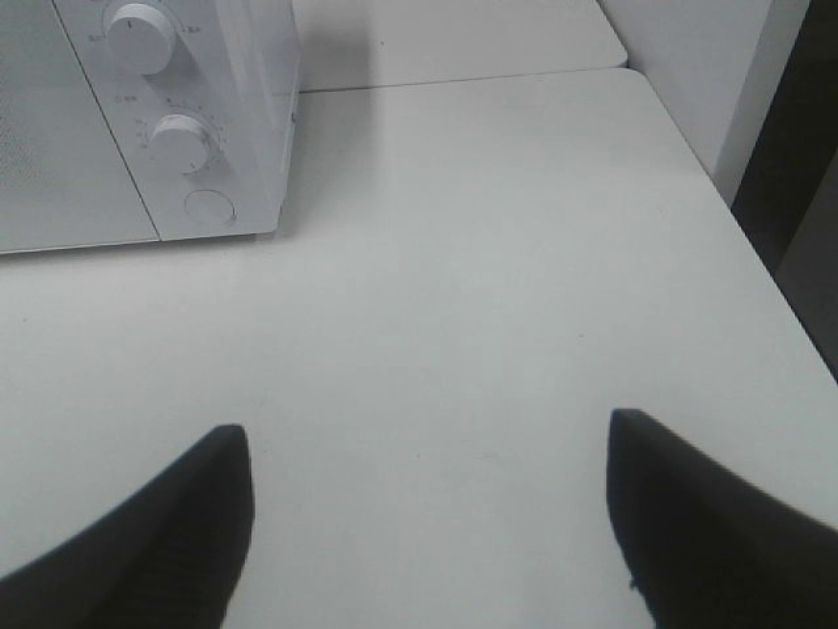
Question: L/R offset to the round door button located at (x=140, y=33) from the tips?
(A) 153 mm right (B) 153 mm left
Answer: (B) 153 mm left

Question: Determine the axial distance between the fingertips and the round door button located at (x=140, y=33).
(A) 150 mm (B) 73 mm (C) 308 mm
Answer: (C) 308 mm

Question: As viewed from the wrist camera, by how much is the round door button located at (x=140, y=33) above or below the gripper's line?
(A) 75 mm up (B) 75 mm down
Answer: (A) 75 mm up

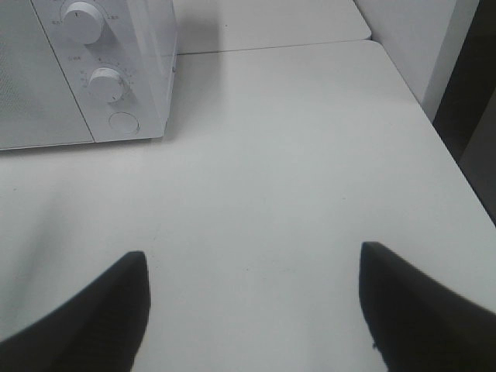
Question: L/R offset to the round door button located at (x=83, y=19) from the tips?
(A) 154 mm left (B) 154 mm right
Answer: (A) 154 mm left

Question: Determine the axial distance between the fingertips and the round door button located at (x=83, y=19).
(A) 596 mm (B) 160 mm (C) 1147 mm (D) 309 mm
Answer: (D) 309 mm

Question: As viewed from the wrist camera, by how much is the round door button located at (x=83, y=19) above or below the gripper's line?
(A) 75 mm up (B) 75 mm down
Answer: (A) 75 mm up

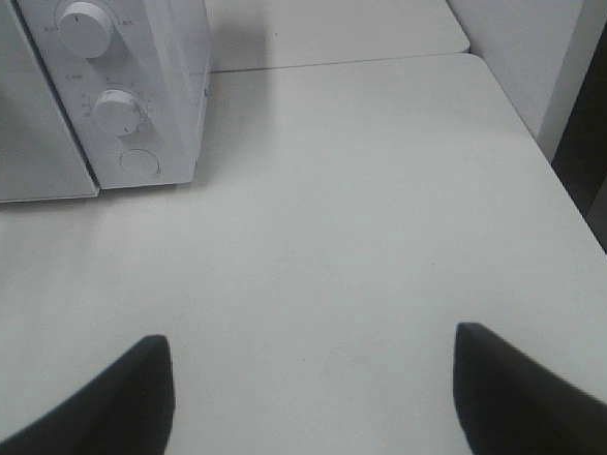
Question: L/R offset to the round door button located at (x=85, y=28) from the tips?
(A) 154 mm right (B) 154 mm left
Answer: (B) 154 mm left

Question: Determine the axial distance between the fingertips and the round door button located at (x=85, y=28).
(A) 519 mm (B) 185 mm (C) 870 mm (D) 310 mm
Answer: (D) 310 mm

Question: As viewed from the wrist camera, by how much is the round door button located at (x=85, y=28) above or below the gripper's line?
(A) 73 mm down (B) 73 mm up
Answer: (B) 73 mm up

